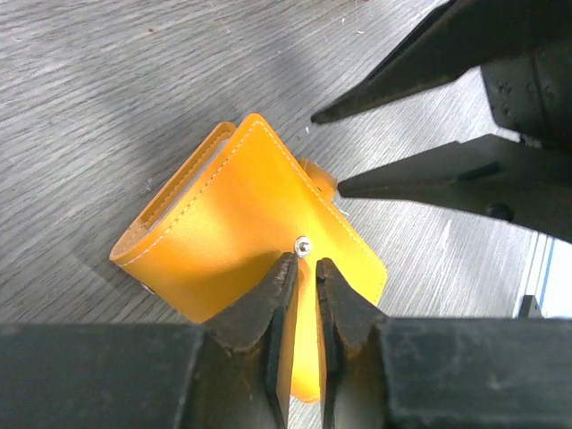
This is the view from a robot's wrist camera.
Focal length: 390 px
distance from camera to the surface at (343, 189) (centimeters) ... 18.1
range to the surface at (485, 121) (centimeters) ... 39.8
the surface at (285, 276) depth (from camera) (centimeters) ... 11.8
